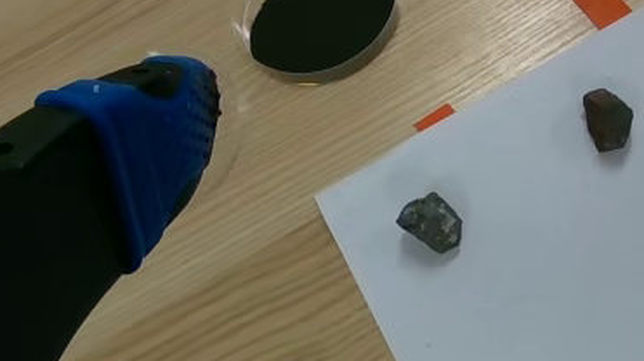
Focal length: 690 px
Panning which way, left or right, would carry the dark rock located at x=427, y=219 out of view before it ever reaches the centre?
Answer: left
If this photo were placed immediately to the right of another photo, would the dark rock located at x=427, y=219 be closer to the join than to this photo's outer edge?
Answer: no
